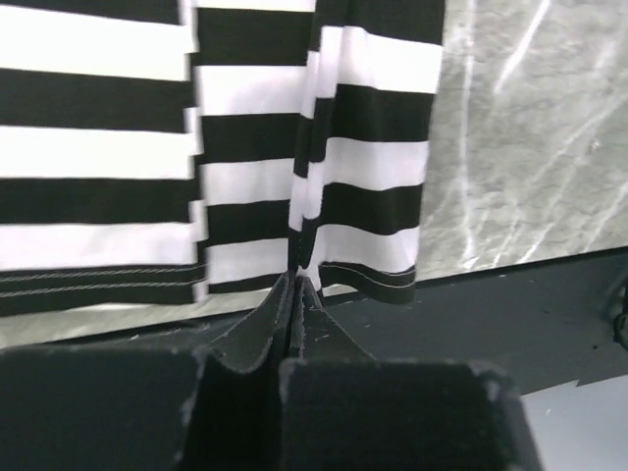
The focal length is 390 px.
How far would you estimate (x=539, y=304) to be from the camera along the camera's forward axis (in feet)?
0.866

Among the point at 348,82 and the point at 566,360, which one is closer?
the point at 348,82

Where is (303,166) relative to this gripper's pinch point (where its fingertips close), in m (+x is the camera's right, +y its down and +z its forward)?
(0.002, -0.050, 0.023)

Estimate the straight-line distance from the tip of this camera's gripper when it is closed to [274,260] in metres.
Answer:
0.045

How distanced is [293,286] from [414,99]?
10.3 centimetres

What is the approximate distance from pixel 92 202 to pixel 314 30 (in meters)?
0.115

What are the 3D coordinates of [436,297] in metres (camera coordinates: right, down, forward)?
(0.075, 0.036, 0.234)

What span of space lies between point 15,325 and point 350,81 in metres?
0.182

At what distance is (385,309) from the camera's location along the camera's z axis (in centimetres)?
22.6

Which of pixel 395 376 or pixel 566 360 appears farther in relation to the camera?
pixel 566 360

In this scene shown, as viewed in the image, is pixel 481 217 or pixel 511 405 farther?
pixel 481 217

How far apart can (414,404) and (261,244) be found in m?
0.159

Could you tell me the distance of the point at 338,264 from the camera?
7.84 inches

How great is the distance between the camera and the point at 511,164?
0.693 ft

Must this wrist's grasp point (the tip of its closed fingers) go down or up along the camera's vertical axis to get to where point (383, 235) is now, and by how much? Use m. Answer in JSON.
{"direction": "up", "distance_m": 0.019}

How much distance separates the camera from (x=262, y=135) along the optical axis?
16.6 cm

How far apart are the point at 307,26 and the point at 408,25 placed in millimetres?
43

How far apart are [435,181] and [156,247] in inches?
5.59

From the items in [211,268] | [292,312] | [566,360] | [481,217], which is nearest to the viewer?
[292,312]

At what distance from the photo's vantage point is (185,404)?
3.2 centimetres

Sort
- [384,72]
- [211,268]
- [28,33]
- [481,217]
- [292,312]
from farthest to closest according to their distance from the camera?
1. [481,217]
2. [211,268]
3. [384,72]
4. [28,33]
5. [292,312]

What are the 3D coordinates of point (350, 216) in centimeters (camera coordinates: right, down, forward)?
(1.9, -1.0, 18.7)

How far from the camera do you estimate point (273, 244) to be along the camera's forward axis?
0.188 m

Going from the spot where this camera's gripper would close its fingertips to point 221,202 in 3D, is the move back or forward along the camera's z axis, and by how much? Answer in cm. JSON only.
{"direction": "forward", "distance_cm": 2.4}

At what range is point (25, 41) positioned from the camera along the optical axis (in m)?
0.133

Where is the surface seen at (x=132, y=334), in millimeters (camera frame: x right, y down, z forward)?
(-88, 47, 187)

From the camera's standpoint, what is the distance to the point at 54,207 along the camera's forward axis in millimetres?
156
